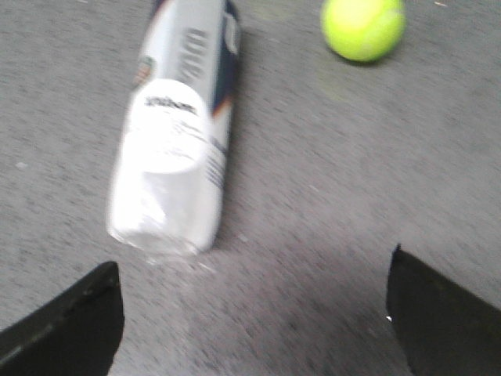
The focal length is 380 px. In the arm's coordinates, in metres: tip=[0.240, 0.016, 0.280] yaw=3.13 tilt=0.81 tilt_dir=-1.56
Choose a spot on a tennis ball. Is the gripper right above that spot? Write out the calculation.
Tennis ball: at (362, 29)
Spot straight below the gripper: (264, 332)
Offset right in the image: about 0.090 m
Offset up in the image: about 0.229 m
Image right, in the arm's axes = (cos(yaw), sin(yaw)) = (cos(3.13), sin(3.13)) = (-1.000, 0.012)
Image up, in the arm's axes = (-sin(yaw), cos(yaw)) = (-0.012, -1.000)
Move = offset right * image right + offset up * image up = 0.090 * (-1.000, 0.012) + 0.229 * (-0.012, -1.000) = (-0.093, -0.228) m
Target = tip + move = (0.240, 0.016) + (-0.093, -0.228) = (0.147, -0.212) m
Length of the move = sqrt((-0.093)^2 + (-0.228)^2) = 0.246 m
Lined up (within 0.02 m)? 0.246 >= 0.02, so no
